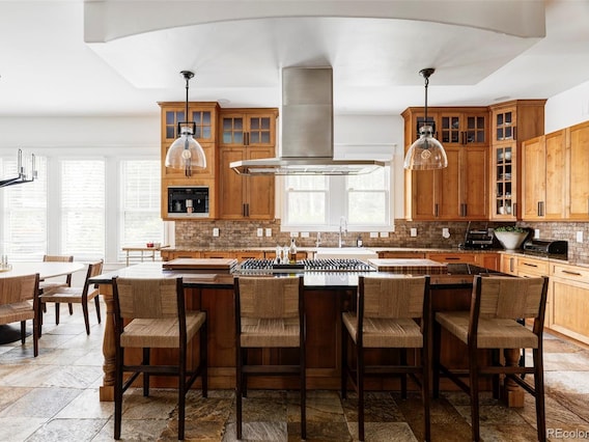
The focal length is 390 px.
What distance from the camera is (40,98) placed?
5.10m

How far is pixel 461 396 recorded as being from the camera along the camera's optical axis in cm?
297

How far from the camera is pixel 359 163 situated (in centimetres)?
322

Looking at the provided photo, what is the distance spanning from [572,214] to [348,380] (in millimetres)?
3368

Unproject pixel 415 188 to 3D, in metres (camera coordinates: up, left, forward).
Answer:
(0.48, -1.75, 5.75)

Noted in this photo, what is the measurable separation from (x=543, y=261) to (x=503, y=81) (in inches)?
84.2

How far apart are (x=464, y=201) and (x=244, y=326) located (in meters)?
4.36

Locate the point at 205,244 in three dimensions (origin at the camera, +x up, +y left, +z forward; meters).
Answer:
(-0.36, 1.36, 5.96)

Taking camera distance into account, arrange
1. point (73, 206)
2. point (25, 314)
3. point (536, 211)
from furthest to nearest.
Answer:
point (73, 206), point (536, 211), point (25, 314)

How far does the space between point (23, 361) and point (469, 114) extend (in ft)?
20.3

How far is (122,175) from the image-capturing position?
20.0 feet

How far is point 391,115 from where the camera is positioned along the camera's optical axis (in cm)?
610

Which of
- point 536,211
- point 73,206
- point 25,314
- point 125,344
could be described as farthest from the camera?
point 73,206

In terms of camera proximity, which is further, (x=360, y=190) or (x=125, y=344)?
(x=360, y=190)

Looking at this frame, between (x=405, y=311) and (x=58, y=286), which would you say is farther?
(x=58, y=286)

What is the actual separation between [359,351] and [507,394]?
1.27 m

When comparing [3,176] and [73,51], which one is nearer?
[73,51]

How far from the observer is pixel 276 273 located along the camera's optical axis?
10.1 feet

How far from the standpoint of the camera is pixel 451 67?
3.25 meters

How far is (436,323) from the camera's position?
286cm

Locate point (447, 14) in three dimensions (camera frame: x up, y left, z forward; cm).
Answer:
(132, -97, 253)

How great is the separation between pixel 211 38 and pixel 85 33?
86 cm

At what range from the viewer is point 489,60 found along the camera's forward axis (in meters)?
3.09
